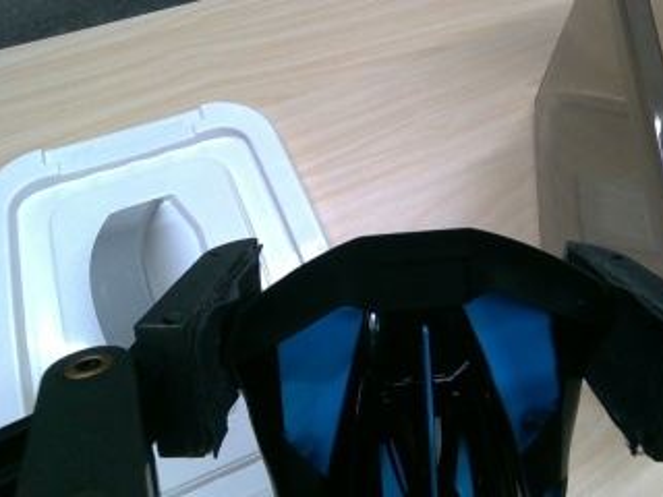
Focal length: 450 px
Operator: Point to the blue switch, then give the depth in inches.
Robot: This image doesn't seem to have a blue switch in it.
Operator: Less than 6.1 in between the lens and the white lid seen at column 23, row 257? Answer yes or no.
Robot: No.
